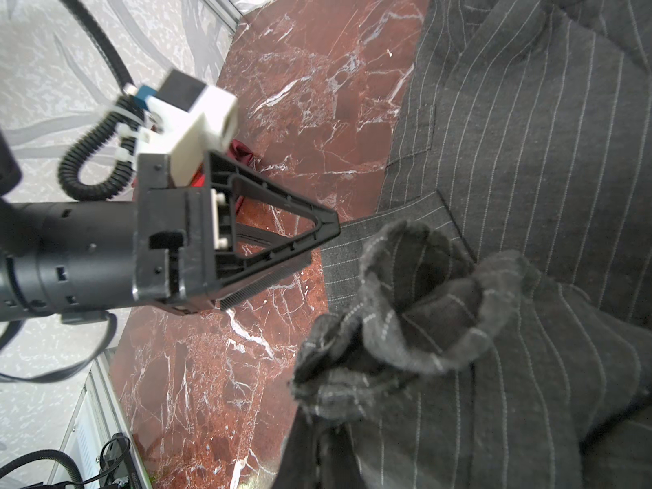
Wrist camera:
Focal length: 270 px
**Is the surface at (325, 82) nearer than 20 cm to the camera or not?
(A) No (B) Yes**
A

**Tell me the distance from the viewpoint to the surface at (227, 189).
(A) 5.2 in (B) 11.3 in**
A

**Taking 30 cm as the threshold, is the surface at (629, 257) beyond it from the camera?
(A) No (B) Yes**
A

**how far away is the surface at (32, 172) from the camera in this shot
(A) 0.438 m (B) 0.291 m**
A

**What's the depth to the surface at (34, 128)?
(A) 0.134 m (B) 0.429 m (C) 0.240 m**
B

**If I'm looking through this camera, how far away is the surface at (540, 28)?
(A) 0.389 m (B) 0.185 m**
B

